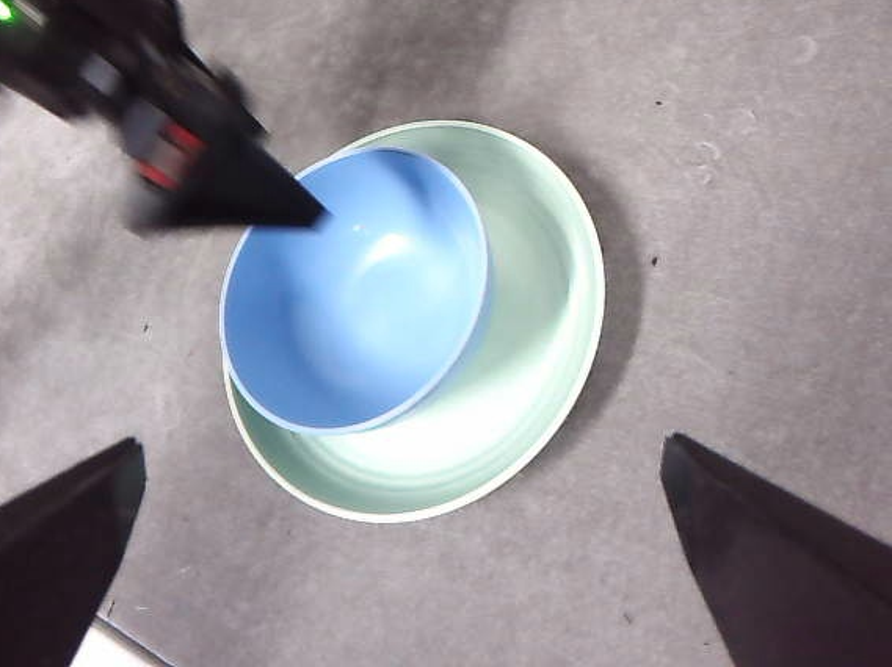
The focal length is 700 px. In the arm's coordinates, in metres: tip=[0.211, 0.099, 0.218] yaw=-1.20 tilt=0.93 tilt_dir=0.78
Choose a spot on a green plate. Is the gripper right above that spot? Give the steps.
Green plate: pixel (441, 456)
Spot straight below the gripper: (636, 563)
Error right in the image ≈ -0.081 m
Error up in the image ≈ 0.049 m
Image right, in the arm's axes = (cos(yaw), sin(yaw)) = (cos(-1.20), sin(-1.20)) = (0.362, -0.932)
Image up, in the arm's axes = (-sin(yaw), cos(yaw)) = (0.932, 0.362)
Move = error right × image right + error up × image up = -0.081 × (0.362, -0.932) + 0.049 × (0.932, 0.362) = (0.016, 0.093) m
Target = tip + move = (0.211, 0.099) + (0.016, 0.093) = (0.227, 0.192) m
Length of the move = √(0.016² + 0.093²) = 0.094 m
Lined up (within 0.02 m)? 0.094 ≥ 0.02, so no
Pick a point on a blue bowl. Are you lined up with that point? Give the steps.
Blue bowl: pixel (350, 313)
Spot straight below the gripper: (636, 563)
Error right in the image ≈ -0.128 m
Error up in the image ≈ 0.126 m
Image right, in the arm's axes = (cos(yaw), sin(yaw)) = (cos(-1.20), sin(-1.20)) = (0.362, -0.932)
Image up, in the arm's axes = (-sin(yaw), cos(yaw)) = (0.932, 0.362)
Move = error right × image right + error up × image up = -0.128 × (0.362, -0.932) + 0.126 × (0.932, 0.362) = (0.071, 0.165) m
Target = tip + move = (0.211, 0.099) + (0.071, 0.165) = (0.282, 0.264) m
Length of the move = √(0.071² + 0.165²) = 0.180 m
Lined up (within 0.02 m)? 0.180 ≥ 0.02, so no
